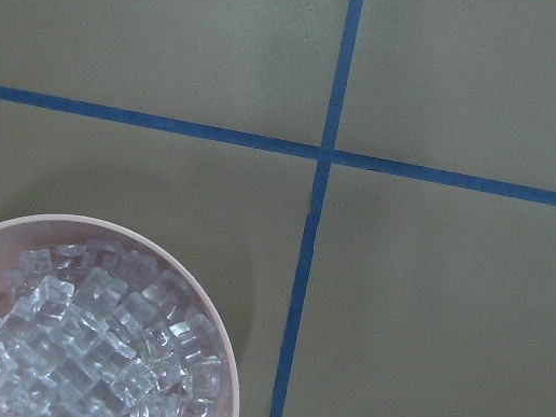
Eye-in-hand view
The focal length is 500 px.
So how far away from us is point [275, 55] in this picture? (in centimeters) 37.4
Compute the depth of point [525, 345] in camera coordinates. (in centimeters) 36.6
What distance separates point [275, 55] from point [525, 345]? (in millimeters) 279
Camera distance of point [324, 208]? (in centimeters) 36.8
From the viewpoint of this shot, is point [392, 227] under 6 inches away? No.
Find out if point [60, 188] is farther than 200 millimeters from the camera Yes.
